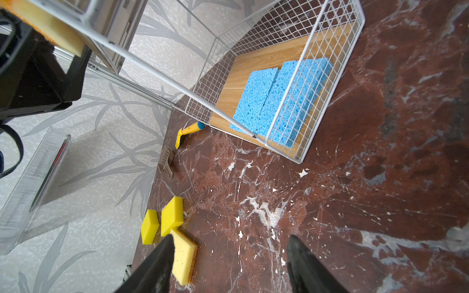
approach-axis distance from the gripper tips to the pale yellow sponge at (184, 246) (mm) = 172
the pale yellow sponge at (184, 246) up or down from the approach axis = down
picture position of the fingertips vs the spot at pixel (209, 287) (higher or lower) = higher
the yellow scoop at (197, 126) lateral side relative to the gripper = left
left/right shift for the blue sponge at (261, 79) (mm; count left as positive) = -67
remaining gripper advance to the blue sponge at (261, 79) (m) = 0.27
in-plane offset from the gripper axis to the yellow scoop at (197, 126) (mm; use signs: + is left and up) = 86, -84
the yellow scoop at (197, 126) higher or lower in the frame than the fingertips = higher
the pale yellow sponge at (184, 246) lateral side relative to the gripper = left
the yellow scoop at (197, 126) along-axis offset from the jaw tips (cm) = 41
